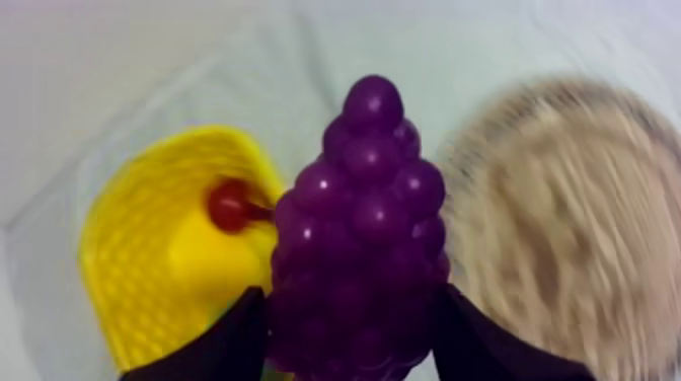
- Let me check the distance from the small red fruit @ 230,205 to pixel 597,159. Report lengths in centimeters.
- The distance is about 35.4 centimeters.
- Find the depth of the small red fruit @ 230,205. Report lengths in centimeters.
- Roughly 35.0 centimeters.
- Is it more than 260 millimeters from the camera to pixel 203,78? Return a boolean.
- True
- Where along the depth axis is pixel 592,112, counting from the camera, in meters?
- Pixel 592,112 sits about 0.329 meters away.
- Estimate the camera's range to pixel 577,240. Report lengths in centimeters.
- Depth: 31.3 centimeters.
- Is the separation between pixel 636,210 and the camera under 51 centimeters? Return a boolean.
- True
